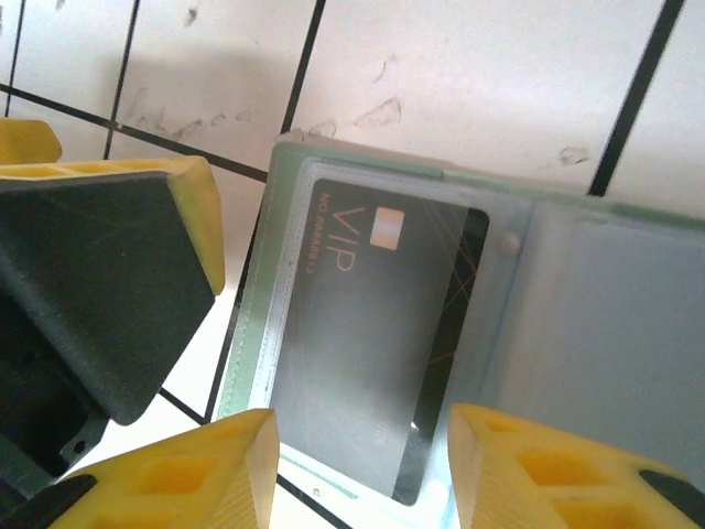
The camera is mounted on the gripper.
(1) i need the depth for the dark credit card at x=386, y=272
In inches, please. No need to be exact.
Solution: Around 5 in.
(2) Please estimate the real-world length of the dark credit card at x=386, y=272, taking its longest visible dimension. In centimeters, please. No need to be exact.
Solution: About 9 cm.
